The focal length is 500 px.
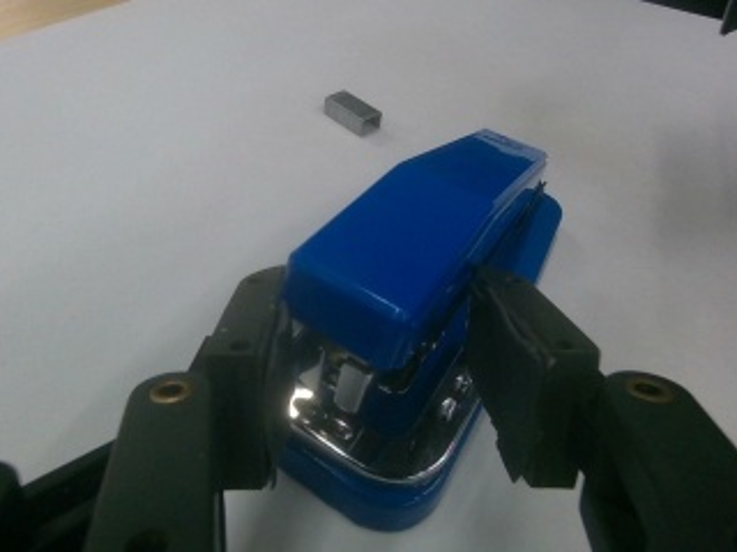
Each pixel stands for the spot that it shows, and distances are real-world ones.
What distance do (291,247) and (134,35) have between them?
0.567ft

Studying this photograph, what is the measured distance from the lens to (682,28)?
1.234 ft

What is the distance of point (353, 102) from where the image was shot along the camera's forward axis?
0.731 feet

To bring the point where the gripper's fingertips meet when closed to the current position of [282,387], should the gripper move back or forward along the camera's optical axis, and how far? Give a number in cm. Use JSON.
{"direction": "back", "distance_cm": 3.1}

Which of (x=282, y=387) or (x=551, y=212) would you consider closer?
(x=282, y=387)

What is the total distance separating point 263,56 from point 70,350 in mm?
189

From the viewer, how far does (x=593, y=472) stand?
0.226 feet

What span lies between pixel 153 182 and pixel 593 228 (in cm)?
16.7

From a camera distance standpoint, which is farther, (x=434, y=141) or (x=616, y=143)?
(x=616, y=143)

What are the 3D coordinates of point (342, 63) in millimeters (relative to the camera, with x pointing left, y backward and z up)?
(15, -265, 113)

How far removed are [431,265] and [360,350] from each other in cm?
1.9

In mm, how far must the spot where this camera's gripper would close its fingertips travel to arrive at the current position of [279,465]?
42

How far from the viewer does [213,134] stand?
203 mm

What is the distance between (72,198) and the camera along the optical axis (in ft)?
0.54

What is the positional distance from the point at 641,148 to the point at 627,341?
129mm

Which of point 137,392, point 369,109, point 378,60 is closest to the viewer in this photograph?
point 137,392

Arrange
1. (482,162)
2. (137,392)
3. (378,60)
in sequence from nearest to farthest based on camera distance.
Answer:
1. (137,392)
2. (482,162)
3. (378,60)

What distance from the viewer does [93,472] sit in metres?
0.06

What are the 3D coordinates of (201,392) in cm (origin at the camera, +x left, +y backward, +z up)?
(2.2, -6.4, -1.5)

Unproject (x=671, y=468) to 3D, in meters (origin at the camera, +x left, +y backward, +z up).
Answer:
(-0.032, -0.055, -0.020)

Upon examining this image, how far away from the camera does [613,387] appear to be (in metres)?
0.07

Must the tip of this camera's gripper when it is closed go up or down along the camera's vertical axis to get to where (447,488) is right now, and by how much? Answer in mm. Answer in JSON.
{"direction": "down", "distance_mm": 43}

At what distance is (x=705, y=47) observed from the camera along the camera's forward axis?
35.8 centimetres

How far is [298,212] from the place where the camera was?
17.9cm

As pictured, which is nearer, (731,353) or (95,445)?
(95,445)

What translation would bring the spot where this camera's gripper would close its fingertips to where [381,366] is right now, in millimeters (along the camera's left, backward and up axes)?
(-1, 31, -8)

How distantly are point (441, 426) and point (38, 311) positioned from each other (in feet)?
0.37
